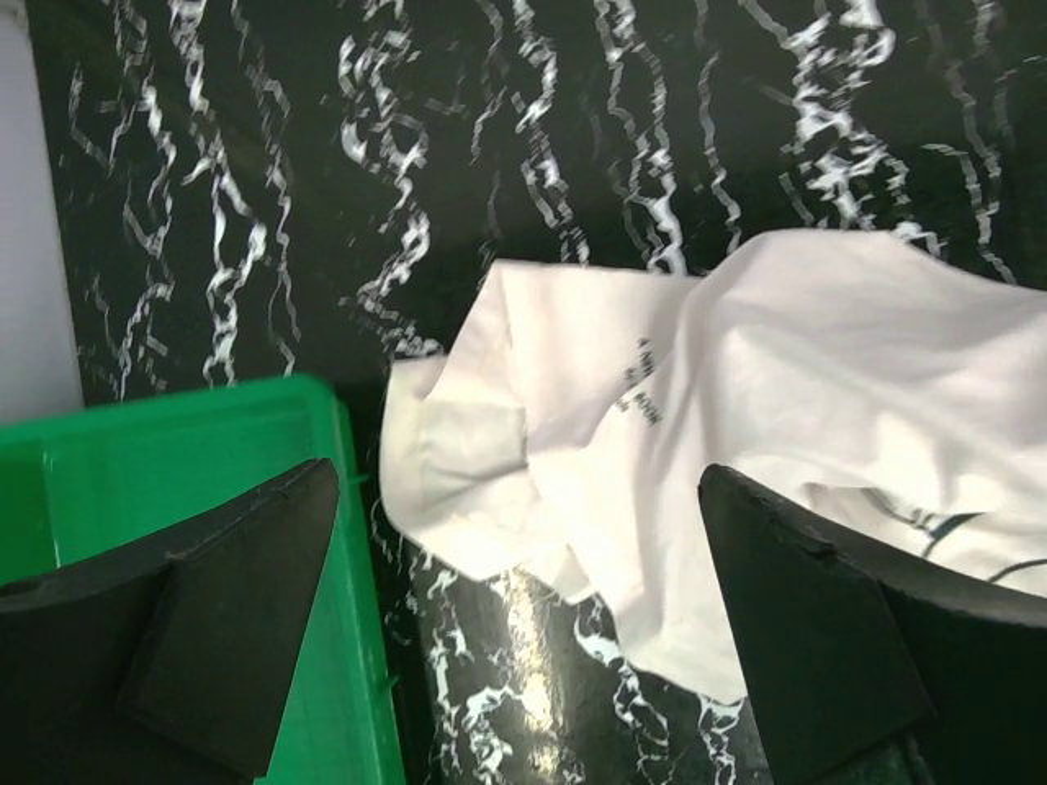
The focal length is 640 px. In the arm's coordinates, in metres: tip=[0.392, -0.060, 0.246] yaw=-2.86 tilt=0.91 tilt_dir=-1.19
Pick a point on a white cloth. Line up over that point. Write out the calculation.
White cloth: at (838, 367)
Spot straight below the gripper: (567, 446)
Offset right in the picture ≈ 0.120 m
Offset up in the picture ≈ 0.039 m
Picture right, in the arm's axes = (cos(yaw), sin(yaw)) = (cos(-2.86), sin(-2.86)) = (-0.961, -0.278)
Picture up, in the arm's axes = (-sin(yaw), cos(yaw)) = (0.278, -0.961)
Move = offset right × picture right + offset up × picture up = 0.120 × (-0.961, -0.278) + 0.039 × (0.278, -0.961) = (-0.104, -0.071) m
Goal = tip + move = (0.392, -0.060) + (-0.104, -0.071) = (0.288, -0.131) m
Length of the move = √((-0.104)² + (-0.071)²) = 0.126 m
Lined up to begin with (within 0.02 m)? 0.126 ≥ 0.02, so no
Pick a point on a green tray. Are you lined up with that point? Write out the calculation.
Green tray: at (107, 475)
Spot straight below the gripper: (567, 446)
Offset right in the picture ≈ -0.307 m
Offset up in the picture ≈ -0.027 m
Picture right, in the arm's axes = (cos(yaw), sin(yaw)) = (cos(-2.86), sin(-2.86)) = (-0.961, -0.278)
Picture up, in the arm's axes = (-sin(yaw), cos(yaw)) = (0.278, -0.961)
Move = offset right × picture right + offset up × picture up = -0.307 × (-0.961, -0.278) + (-0.027) × (0.278, -0.961) = (0.288, 0.111) m
Goal = tip + move = (0.392, -0.060) + (0.288, 0.111) = (0.680, 0.051) m
Length of the move = √(0.288² + 0.111²) = 0.309 m
Lined up (within 0.02 m)? 0.309 ≥ 0.02, so no
